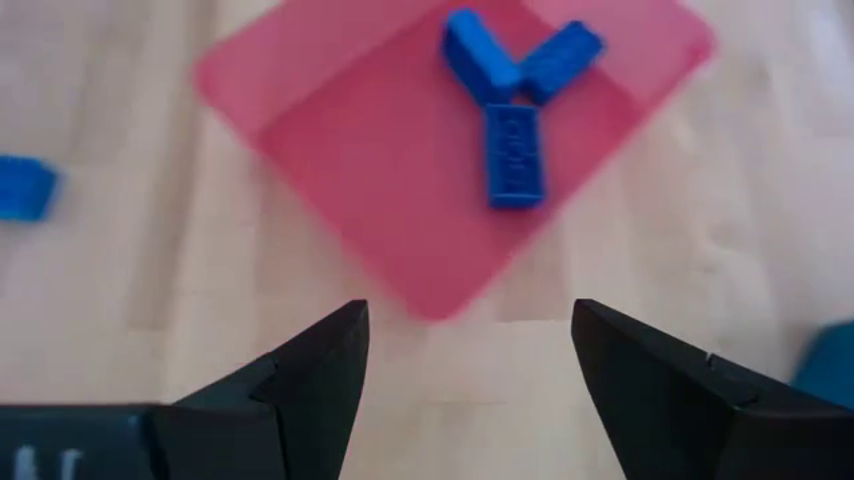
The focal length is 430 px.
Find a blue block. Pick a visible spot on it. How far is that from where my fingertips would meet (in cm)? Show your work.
Where the fingertips would meet: pixel (471, 316), depth ≈ 10.9 cm
Blue block: pixel (485, 67), depth ≈ 27.2 cm
Ahead = object depth − fingertip depth = 27.2 − 10.9 = 16.3 cm
Right of the fingertips ≈ 2.5 cm
Down from the fingertips ≈ -12.9 cm
Total distance = √(ahead² + right² + down²) = √(16.3² + 2.5² + (-12.9)²) = 20.9 cm
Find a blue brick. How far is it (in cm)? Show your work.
Pixel: (565, 55)
Edge pixels: (523, 90), (592, 34)
Span in the image = √((592 − 523)² + (90 − 34)²) = 89 px
True span ≈ 6.5 cm
Depth = focal length × true span ÷ span in the image = 430 × 6.5 ÷ 89 = 31.4 cm
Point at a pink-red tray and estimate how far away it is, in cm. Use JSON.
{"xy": [336, 92], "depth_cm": 29.3}
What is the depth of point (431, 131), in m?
0.292
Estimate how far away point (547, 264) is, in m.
0.273
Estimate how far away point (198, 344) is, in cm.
23.8
